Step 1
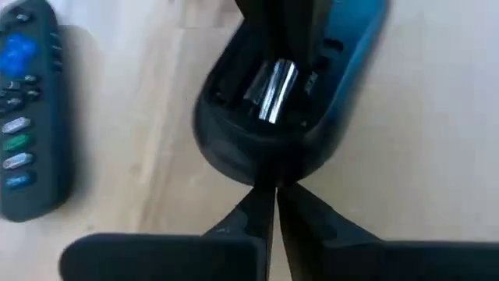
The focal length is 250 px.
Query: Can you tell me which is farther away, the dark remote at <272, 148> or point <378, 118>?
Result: Point <378, 118>
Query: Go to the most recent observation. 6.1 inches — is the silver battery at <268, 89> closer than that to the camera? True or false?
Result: True
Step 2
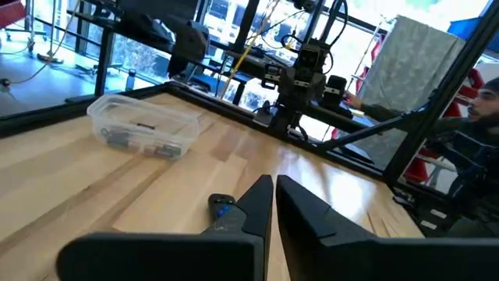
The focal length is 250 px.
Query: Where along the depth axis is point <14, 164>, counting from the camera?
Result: Roughly 12.0 inches
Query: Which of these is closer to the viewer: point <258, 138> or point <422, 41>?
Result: Point <258, 138>
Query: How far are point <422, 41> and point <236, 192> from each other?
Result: Roughly 94.4 inches
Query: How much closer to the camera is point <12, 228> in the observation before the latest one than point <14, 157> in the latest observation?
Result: 6.6 inches
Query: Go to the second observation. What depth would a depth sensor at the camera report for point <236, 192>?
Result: Roughly 16.4 inches
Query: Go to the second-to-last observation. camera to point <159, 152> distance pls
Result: Roughly 5.5 inches
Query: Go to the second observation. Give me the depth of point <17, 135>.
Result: Roughly 14.1 inches
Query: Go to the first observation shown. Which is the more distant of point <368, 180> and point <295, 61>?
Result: Point <368, 180>
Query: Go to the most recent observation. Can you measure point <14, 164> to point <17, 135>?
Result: Roughly 3.2 inches
